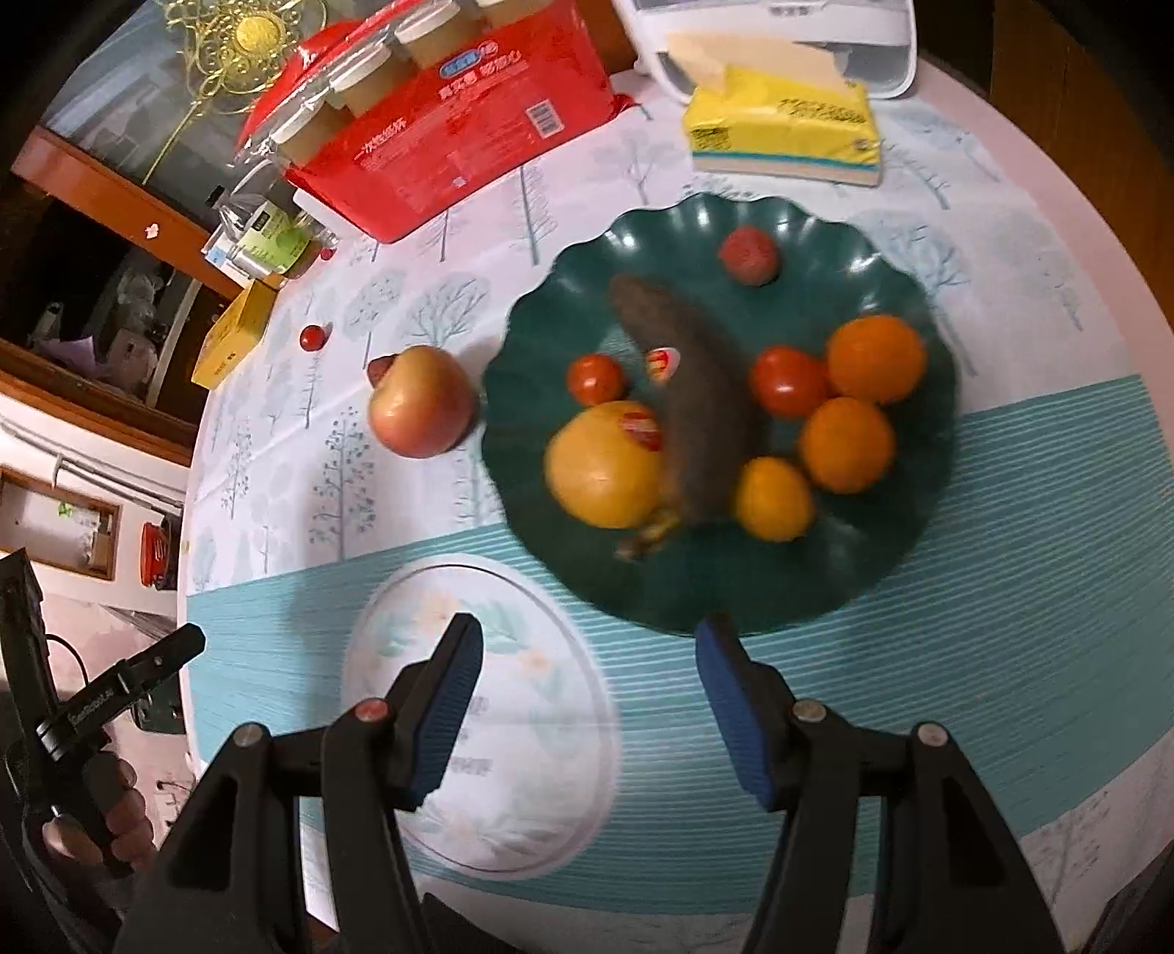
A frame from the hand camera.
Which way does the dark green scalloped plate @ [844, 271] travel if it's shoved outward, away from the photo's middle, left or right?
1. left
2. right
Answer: 2. right
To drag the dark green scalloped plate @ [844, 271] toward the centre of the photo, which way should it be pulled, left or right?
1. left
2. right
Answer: 1. left
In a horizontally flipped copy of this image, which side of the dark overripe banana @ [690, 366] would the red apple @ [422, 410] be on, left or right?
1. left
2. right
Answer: 2. right
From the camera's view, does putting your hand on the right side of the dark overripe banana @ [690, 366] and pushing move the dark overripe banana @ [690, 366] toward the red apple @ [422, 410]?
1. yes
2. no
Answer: 1. yes
